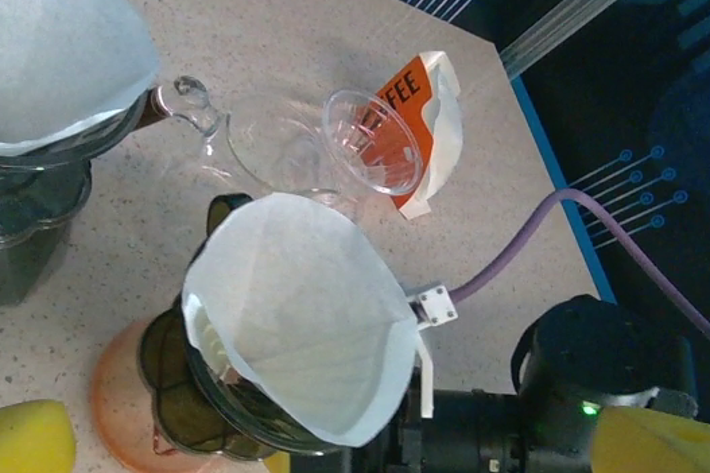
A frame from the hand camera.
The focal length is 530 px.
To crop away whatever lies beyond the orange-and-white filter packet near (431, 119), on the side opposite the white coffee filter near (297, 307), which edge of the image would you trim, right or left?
right
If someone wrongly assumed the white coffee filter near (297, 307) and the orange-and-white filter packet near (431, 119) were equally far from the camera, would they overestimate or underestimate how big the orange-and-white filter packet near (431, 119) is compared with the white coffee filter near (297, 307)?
underestimate
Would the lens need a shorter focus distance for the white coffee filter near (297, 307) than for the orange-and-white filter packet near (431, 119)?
yes
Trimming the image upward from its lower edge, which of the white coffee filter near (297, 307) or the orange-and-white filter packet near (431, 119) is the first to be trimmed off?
the white coffee filter
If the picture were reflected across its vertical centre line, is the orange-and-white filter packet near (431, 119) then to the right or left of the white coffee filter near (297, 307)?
left
